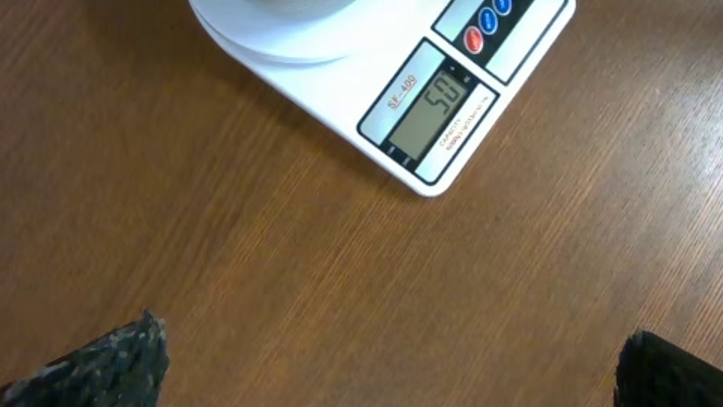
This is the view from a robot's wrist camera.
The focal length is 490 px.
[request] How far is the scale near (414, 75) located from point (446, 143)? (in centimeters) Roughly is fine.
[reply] Around 4 cm
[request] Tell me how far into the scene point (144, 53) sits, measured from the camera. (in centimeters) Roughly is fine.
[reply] Around 31 cm
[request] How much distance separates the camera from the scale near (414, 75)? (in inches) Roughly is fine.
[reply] Around 11 in
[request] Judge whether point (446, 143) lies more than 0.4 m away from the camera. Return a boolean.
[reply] False
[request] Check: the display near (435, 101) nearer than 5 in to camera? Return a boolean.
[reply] False
